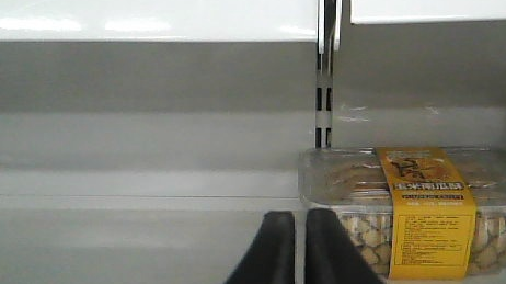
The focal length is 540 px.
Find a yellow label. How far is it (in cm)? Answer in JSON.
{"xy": [433, 199], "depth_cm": 48.6}
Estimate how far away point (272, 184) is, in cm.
66.0
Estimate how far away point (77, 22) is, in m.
0.258
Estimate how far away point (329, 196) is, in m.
0.508
